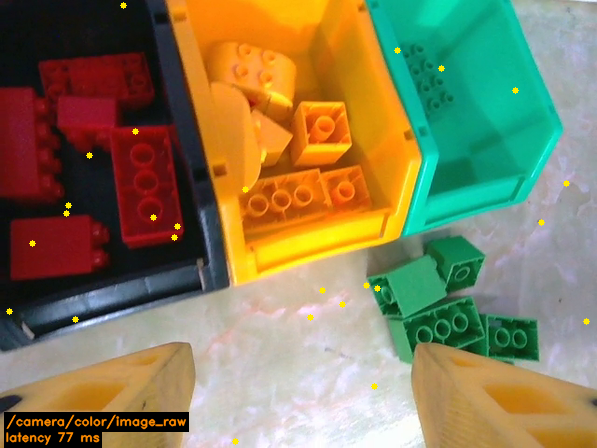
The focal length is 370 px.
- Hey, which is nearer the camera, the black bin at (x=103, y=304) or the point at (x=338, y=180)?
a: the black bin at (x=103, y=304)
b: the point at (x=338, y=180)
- a: the black bin at (x=103, y=304)
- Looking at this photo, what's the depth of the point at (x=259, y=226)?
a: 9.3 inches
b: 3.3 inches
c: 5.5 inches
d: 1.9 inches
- a: 9.3 inches
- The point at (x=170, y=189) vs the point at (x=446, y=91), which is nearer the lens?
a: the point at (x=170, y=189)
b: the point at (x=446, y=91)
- a: the point at (x=170, y=189)
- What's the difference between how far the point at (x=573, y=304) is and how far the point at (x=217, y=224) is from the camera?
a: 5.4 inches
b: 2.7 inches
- a: 5.4 inches
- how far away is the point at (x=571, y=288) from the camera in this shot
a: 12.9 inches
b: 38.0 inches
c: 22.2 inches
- a: 12.9 inches
